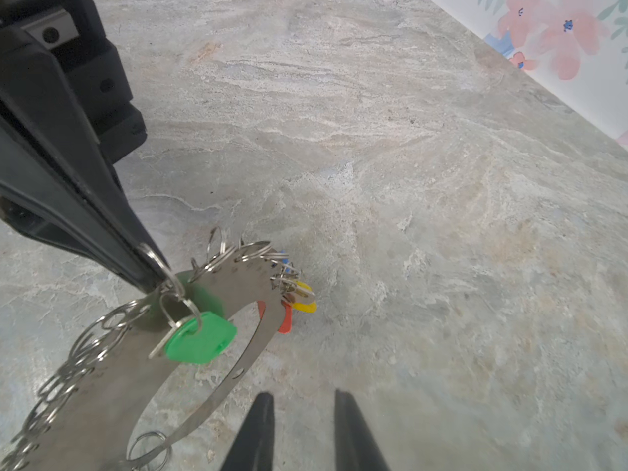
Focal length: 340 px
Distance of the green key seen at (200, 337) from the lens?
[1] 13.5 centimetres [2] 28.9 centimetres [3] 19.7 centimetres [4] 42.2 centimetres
[1]

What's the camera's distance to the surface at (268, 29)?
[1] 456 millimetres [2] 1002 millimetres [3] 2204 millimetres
[1]

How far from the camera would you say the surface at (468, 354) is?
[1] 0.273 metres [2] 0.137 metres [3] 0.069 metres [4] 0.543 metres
[1]

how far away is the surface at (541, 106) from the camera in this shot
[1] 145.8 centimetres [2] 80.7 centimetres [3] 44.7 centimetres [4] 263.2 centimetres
[3]

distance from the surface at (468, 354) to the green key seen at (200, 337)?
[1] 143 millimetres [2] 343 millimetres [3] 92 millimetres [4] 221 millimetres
[4]

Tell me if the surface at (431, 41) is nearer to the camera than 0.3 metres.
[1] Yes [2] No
[2]

